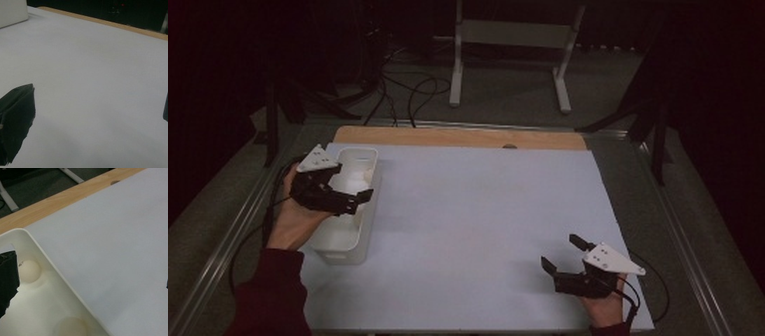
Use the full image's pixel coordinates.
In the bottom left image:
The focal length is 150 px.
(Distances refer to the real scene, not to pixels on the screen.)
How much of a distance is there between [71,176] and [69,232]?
156.8 centimetres

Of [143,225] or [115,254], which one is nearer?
[115,254]

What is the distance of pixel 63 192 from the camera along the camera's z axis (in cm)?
49.9

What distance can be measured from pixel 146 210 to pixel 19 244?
333 mm

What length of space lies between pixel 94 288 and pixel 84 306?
4.40 inches

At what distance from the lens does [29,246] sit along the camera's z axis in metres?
0.25

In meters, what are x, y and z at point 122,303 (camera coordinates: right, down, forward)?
(0.066, 0.088, 0.261)

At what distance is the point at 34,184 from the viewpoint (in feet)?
5.55

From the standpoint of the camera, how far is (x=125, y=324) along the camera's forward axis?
0.24 metres

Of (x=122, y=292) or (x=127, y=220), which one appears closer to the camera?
(x=122, y=292)

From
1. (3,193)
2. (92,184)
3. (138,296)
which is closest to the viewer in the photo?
(138,296)

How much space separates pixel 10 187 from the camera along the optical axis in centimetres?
165.0

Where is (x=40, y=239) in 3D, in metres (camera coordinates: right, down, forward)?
(-0.099, -0.028, 0.348)

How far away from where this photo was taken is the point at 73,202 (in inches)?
18.33

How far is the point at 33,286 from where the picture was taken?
0.28m

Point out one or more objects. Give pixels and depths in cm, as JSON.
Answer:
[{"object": "bin", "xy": [50, 290], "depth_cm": 27.2}]

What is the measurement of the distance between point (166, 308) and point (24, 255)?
0.26m

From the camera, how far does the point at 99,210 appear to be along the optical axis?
409 millimetres
